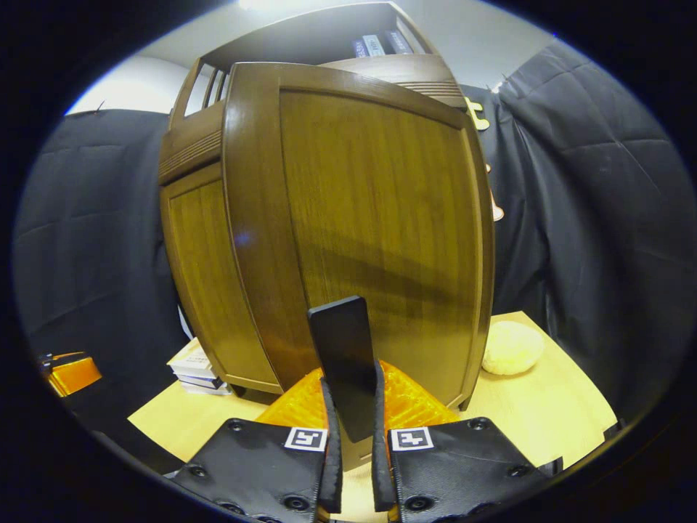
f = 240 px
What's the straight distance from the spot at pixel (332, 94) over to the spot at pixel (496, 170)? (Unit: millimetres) 1106 millimetres
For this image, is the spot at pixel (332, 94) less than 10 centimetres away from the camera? No
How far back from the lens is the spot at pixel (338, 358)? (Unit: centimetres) 11.0 centimetres
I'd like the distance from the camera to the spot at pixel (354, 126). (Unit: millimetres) 154 millimetres
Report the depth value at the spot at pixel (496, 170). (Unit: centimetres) 88.8 centimetres
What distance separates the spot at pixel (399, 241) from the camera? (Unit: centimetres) 19.4 centimetres
